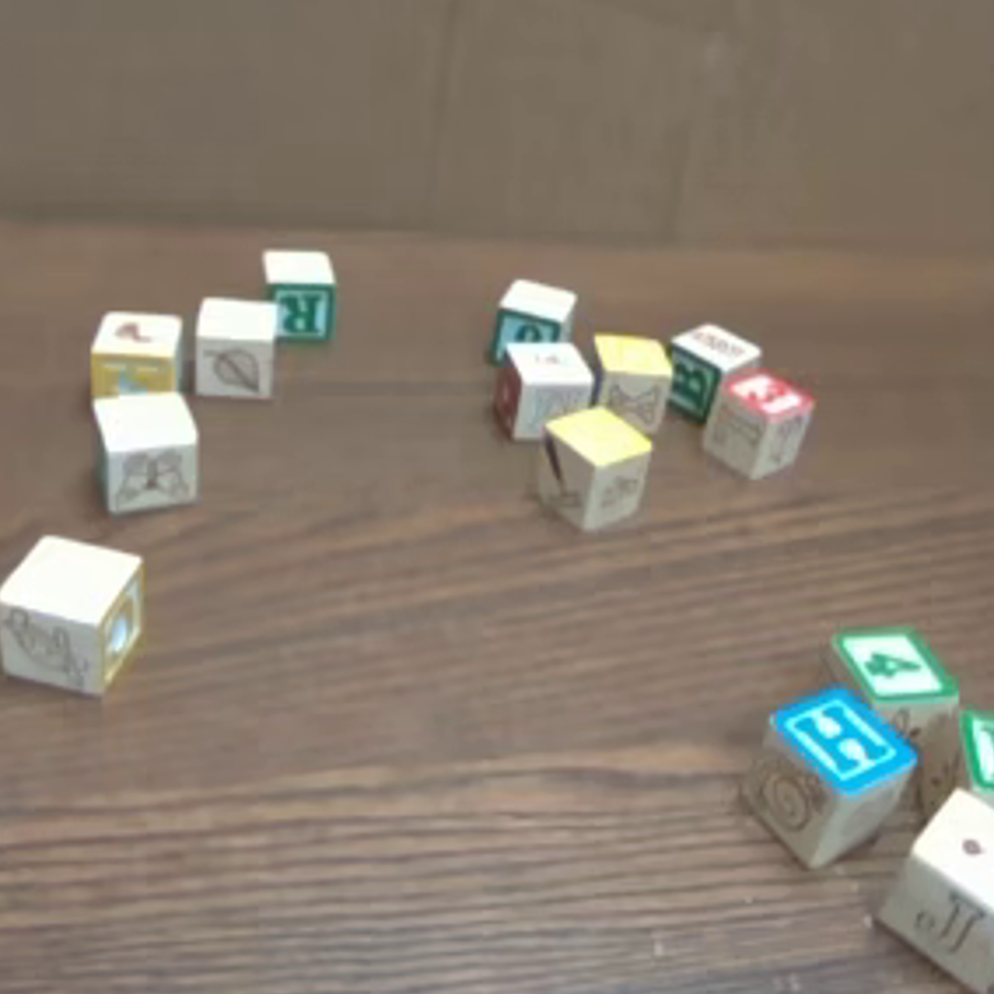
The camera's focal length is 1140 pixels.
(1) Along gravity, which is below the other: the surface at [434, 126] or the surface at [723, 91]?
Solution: surface at [434, 126]
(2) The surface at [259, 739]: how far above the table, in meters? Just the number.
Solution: 0.000
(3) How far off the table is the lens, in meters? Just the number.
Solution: 0.249
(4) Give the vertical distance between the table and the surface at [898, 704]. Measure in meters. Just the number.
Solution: 0.029
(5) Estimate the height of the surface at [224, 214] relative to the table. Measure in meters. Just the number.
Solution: 0.000
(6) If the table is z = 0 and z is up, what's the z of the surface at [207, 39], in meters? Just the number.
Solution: 0.093
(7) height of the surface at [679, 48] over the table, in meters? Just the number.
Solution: 0.110
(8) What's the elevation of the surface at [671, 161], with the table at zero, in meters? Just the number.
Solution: 0.046
